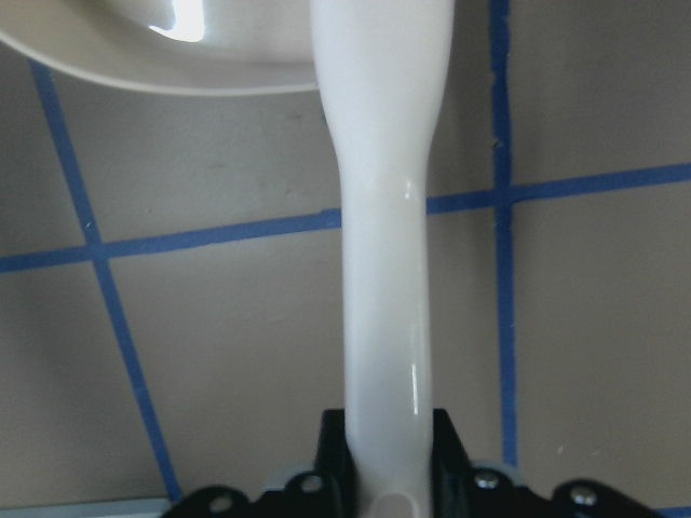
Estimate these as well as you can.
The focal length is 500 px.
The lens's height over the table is 11 inches.
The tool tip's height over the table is 6 inches.
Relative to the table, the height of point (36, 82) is 0 inches.
